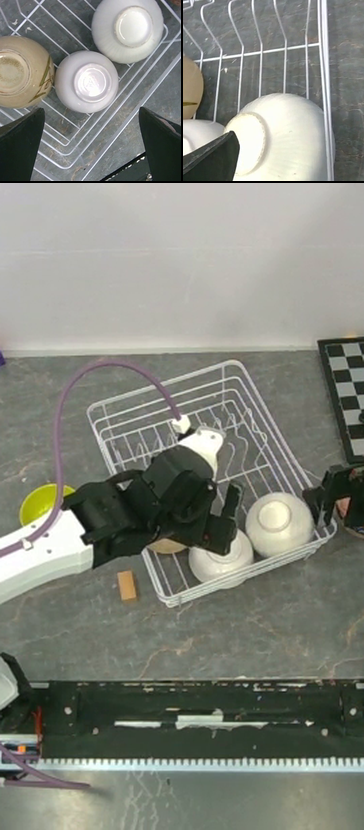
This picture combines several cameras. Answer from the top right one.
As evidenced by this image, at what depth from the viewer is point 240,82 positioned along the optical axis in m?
0.382

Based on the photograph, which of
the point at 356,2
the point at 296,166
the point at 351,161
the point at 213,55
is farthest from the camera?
the point at 213,55

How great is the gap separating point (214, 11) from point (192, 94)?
0.550 feet

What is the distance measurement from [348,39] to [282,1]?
4.87 inches

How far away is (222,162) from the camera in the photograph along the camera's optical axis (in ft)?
0.416

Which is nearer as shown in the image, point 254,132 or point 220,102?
point 254,132

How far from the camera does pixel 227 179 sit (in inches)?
5.21

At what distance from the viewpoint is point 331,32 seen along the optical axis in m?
0.360

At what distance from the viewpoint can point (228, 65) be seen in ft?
1.316

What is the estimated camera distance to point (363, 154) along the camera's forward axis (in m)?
0.285

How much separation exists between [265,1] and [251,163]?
0.282m

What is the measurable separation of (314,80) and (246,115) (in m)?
0.133

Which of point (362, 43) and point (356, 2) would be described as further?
point (356, 2)

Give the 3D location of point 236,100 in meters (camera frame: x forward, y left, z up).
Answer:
(0.374, 0.048, -0.014)

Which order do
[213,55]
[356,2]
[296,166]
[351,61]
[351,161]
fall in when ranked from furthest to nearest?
[213,55], [356,2], [351,61], [351,161], [296,166]

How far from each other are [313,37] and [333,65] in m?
0.054

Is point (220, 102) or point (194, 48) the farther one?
point (194, 48)

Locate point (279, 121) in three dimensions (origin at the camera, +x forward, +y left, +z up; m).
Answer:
(0.230, -0.006, -0.027)

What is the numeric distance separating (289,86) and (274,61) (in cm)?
4.6

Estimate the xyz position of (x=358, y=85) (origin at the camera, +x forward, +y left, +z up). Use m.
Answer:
(0.318, -0.105, 0.006)

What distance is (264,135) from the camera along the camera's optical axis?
22.1 cm

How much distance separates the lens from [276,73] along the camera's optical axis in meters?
0.367

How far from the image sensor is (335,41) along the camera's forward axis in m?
0.353
